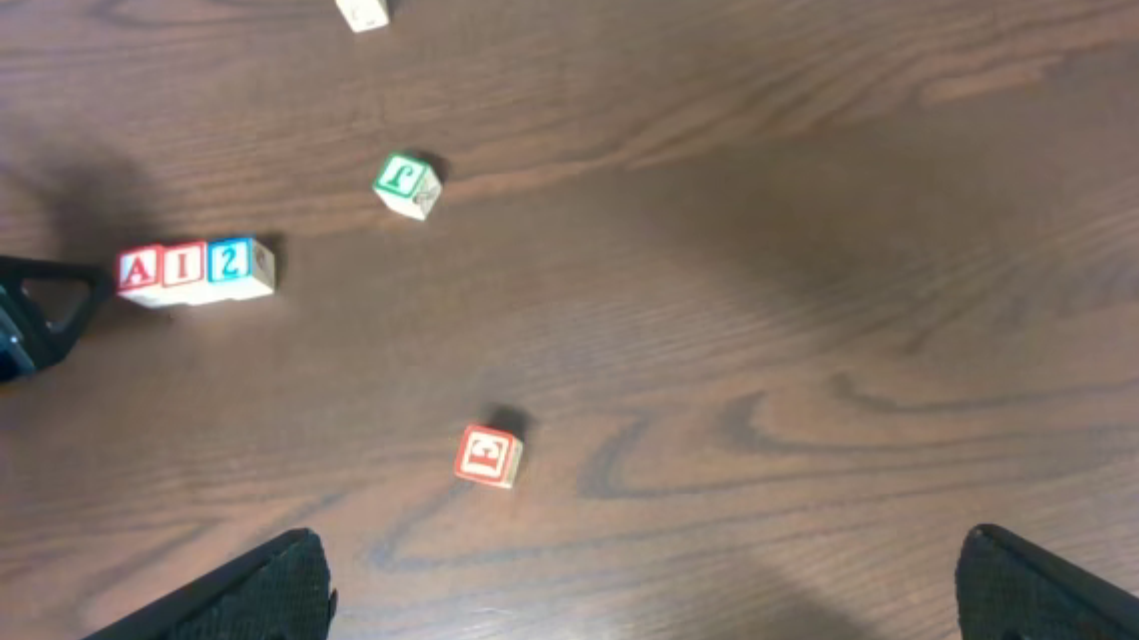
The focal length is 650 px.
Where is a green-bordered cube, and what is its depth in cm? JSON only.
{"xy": [407, 185], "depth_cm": 43.7}
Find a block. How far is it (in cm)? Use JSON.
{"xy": [487, 461], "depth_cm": 38.6}
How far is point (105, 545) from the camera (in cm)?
40.6
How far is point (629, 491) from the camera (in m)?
0.408
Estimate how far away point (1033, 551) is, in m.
0.080
